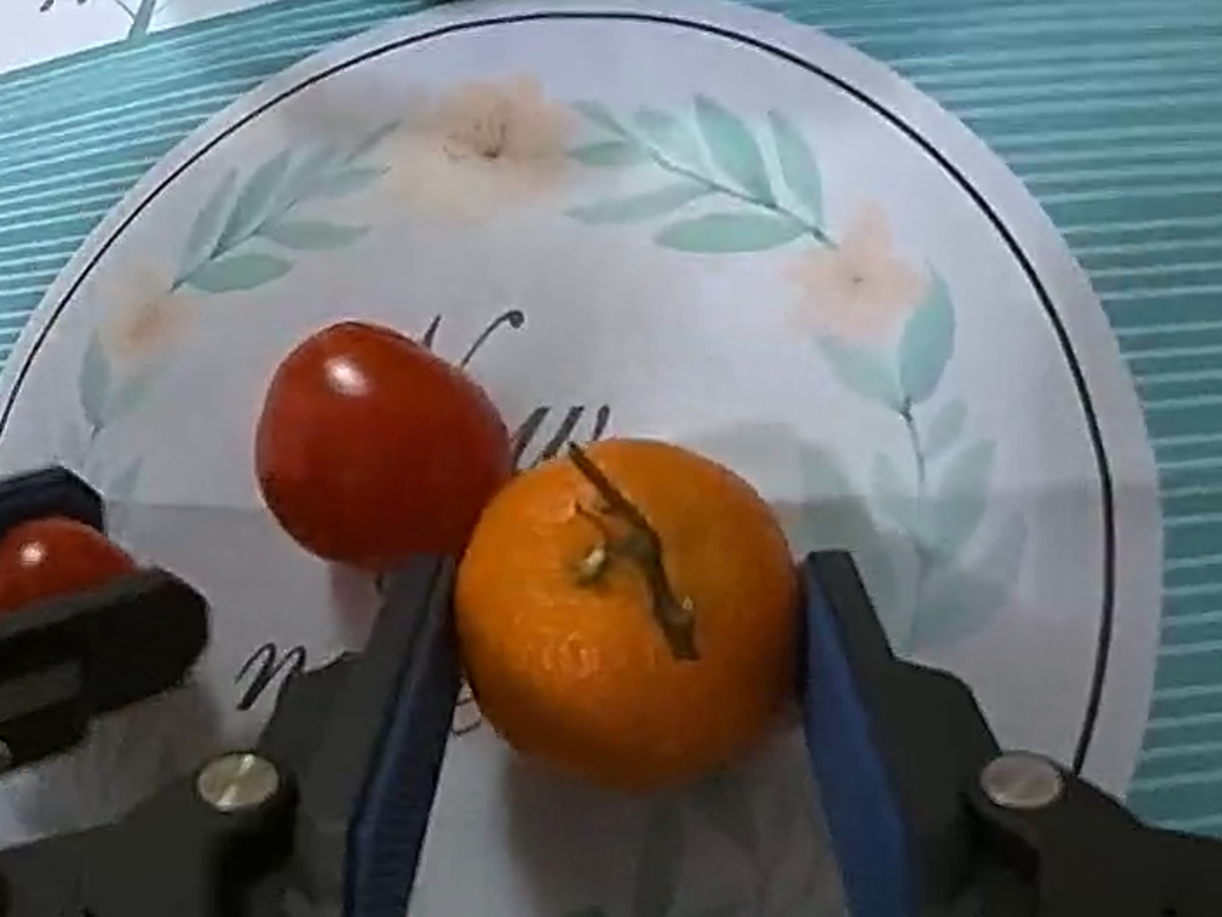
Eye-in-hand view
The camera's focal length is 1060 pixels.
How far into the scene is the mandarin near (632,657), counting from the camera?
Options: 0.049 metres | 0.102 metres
0.102 metres

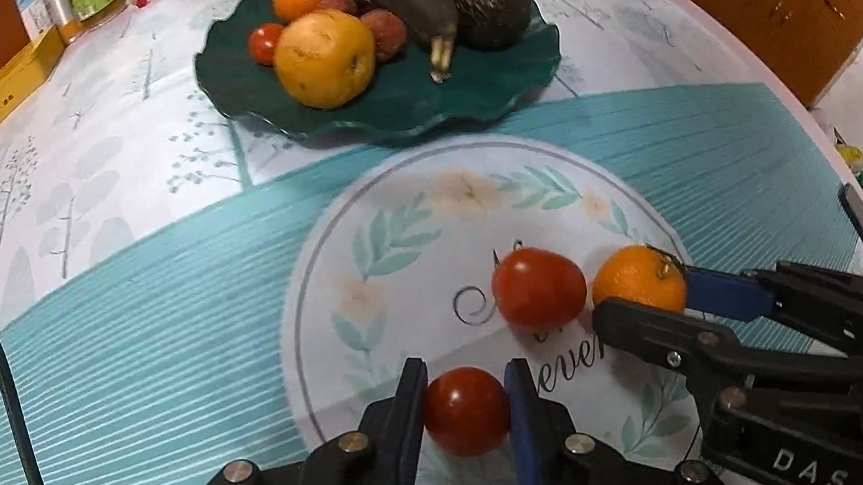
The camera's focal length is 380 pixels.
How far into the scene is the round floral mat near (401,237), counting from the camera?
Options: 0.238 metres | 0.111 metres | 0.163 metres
0.163 metres

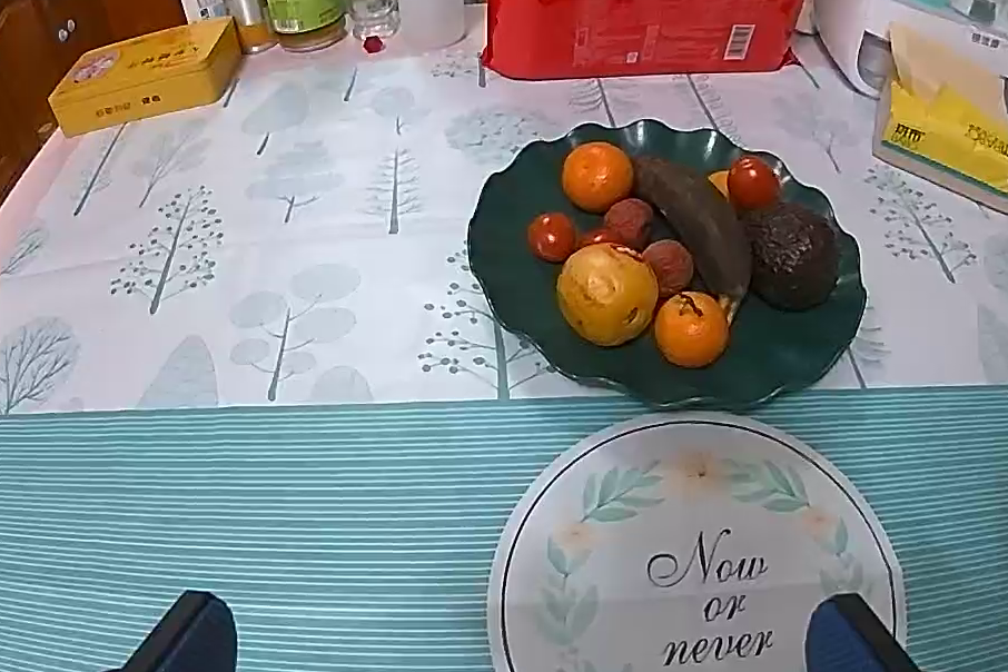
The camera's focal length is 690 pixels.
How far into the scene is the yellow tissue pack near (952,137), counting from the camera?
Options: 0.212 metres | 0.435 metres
0.435 metres

